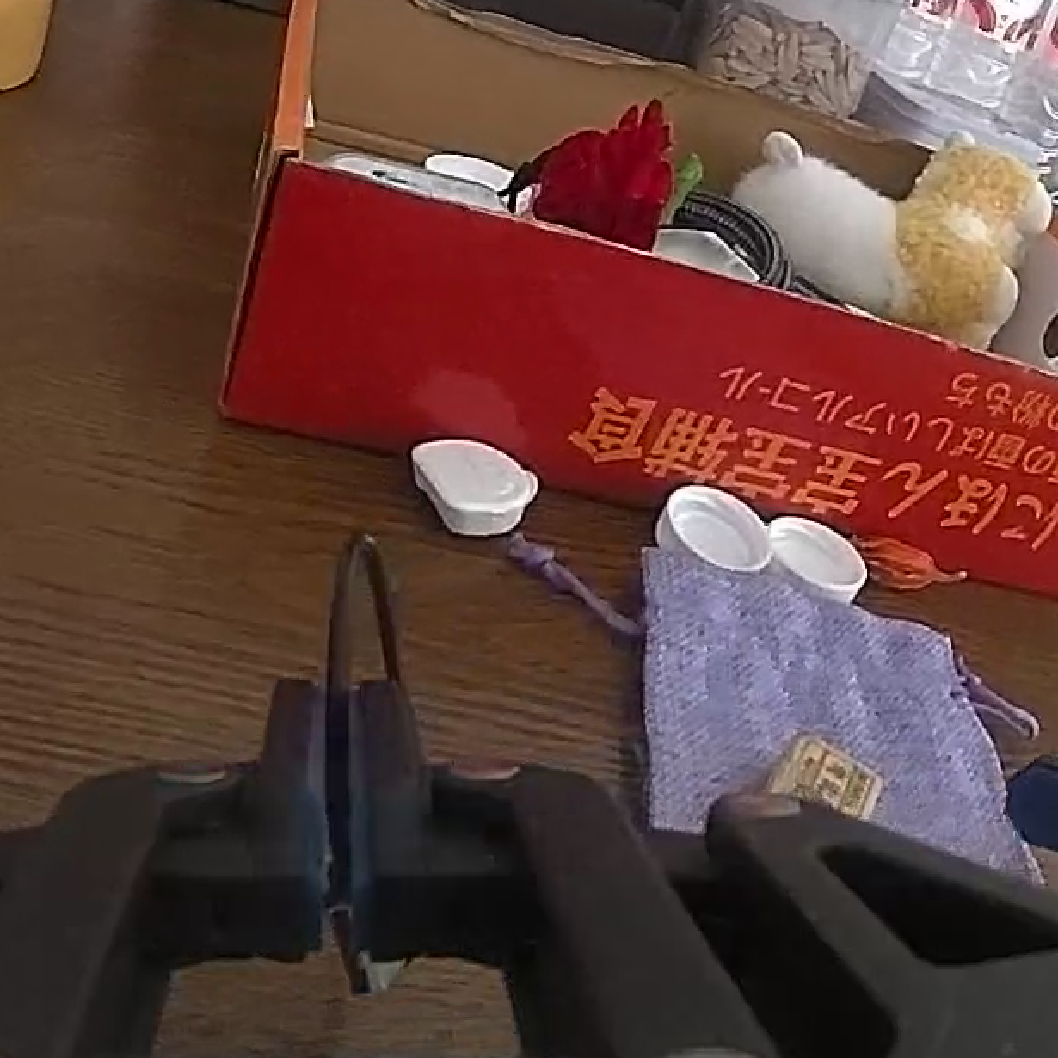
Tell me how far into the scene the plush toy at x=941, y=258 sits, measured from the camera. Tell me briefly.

0.444 m from the camera.

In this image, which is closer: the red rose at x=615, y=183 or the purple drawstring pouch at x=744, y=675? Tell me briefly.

Going with the purple drawstring pouch.

